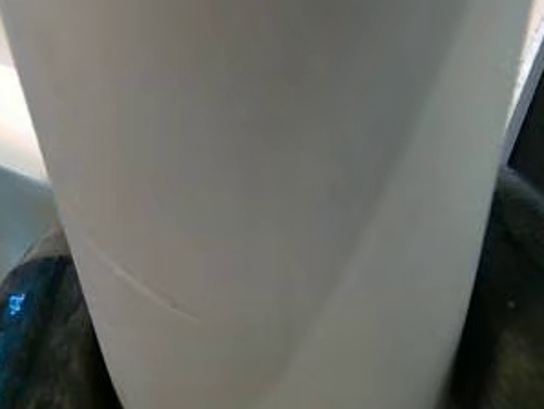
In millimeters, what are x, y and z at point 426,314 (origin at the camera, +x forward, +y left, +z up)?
(63, -12, -9)

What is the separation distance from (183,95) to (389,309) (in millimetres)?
24

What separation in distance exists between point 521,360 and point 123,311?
32mm

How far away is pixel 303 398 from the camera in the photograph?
0.064 meters

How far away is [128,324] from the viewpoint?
62mm

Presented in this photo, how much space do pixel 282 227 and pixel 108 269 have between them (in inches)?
0.58

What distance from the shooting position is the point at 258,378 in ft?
0.206

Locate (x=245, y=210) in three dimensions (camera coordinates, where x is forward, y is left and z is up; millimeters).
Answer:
(55, 2, 0)

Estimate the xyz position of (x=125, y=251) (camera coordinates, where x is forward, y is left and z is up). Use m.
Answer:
(0.058, 0.012, -0.004)

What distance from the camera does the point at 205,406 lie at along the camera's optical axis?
65 mm

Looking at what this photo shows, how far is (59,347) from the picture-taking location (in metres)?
0.060

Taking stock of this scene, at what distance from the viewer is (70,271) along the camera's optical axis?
0.065 metres

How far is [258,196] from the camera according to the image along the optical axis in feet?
0.178

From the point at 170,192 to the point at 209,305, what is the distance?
10mm

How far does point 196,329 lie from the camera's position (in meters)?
0.061

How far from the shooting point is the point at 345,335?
2.41 inches

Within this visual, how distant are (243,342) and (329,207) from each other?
0.014 m
